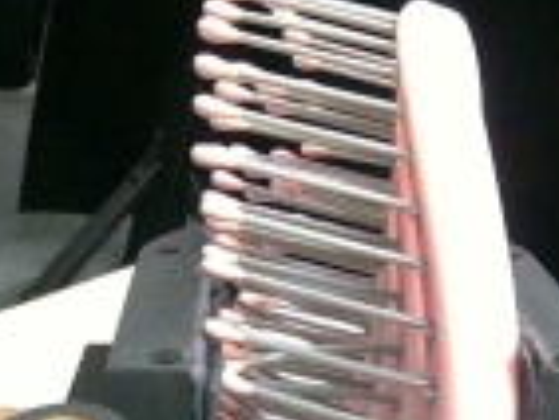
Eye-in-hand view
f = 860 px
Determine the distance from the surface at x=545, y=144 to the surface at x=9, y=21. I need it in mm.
1511
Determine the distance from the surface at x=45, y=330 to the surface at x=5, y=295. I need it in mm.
1162
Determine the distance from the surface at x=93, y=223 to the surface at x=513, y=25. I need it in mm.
793
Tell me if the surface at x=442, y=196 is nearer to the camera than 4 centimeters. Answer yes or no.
No
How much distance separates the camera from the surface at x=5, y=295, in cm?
160.8
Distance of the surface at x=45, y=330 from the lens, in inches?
20.2
